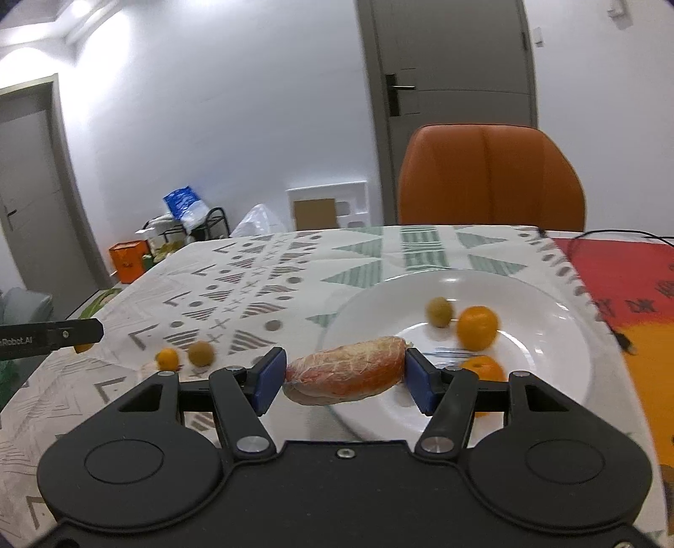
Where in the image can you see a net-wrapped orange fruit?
(346, 372)

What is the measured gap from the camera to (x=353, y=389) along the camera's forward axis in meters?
0.12

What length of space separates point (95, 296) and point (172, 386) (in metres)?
2.94

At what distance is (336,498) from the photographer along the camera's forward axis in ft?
0.14

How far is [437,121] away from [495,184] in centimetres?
93.1

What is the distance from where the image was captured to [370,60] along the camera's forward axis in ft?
4.28

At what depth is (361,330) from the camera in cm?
25.9

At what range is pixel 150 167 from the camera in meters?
1.81

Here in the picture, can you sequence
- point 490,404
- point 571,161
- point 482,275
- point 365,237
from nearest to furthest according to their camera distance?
point 490,404 → point 482,275 → point 365,237 → point 571,161

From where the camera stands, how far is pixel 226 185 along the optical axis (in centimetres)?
179.3

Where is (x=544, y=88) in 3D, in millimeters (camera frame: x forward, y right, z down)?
(1092, 964, -921)

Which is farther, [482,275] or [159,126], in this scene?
[159,126]

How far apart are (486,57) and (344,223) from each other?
4.000 ft

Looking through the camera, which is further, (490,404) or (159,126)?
(159,126)

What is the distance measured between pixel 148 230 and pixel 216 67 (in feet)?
3.72

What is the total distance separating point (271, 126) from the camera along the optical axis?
5.143 ft

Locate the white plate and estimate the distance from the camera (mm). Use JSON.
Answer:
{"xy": [560, 337], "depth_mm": 201}

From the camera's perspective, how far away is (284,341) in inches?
11.47

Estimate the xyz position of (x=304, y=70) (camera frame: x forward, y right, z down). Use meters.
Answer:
(1.382, -0.216, -1.089)
